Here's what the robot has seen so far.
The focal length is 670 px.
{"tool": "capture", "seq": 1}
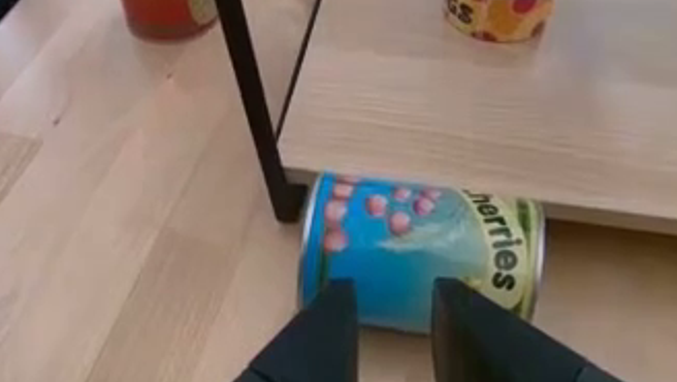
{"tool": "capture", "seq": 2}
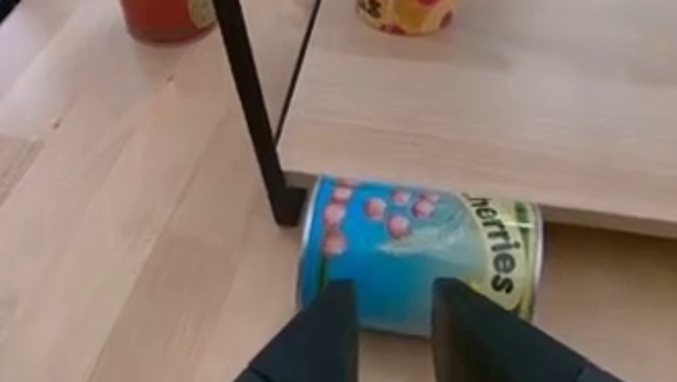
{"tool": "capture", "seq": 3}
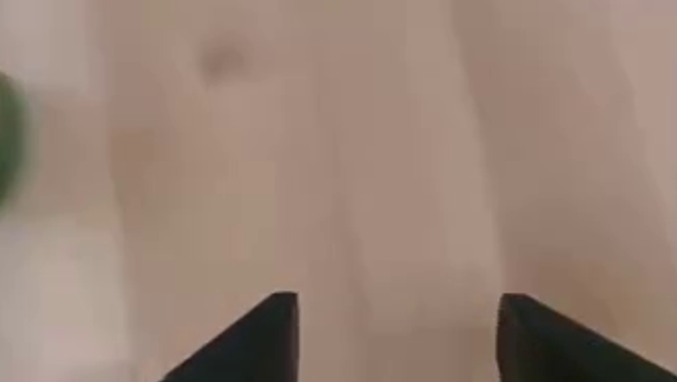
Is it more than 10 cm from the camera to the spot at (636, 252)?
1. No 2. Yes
2
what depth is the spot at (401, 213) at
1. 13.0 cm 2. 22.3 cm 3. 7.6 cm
2
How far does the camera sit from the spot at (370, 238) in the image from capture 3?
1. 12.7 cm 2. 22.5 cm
2
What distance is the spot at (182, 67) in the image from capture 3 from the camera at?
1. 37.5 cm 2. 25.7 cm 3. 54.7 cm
2
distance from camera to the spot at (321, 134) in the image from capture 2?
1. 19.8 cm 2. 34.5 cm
2
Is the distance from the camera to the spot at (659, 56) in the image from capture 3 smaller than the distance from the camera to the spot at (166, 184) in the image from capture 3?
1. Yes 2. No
1
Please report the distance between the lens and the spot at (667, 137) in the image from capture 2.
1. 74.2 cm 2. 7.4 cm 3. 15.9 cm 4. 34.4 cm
4
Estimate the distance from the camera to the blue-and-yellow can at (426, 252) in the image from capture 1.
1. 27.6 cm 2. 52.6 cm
1
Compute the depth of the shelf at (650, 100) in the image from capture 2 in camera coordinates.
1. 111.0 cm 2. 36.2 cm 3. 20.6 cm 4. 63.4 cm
2
